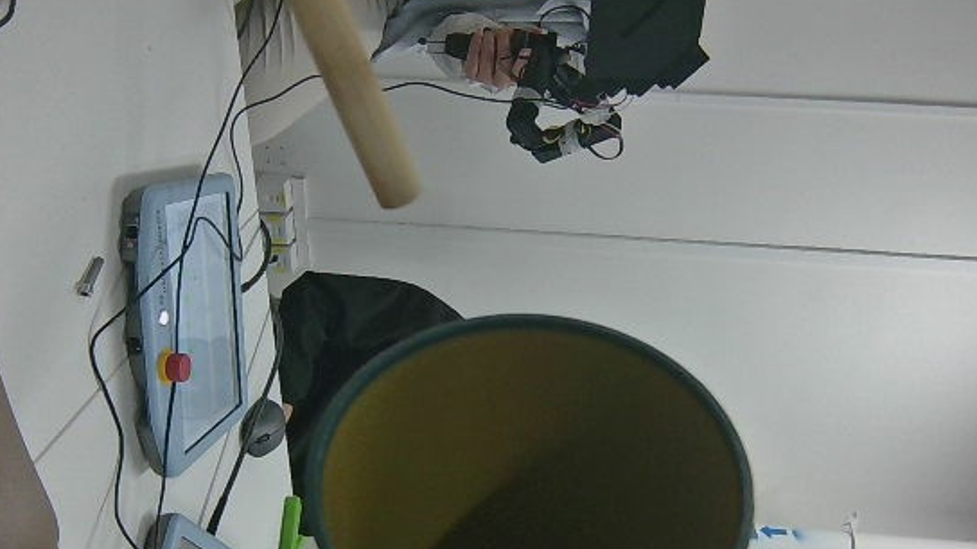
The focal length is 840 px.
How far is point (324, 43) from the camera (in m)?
0.150
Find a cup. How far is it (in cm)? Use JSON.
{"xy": [528, 488], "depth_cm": 19.3}
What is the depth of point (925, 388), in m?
2.525
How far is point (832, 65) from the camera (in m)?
2.127
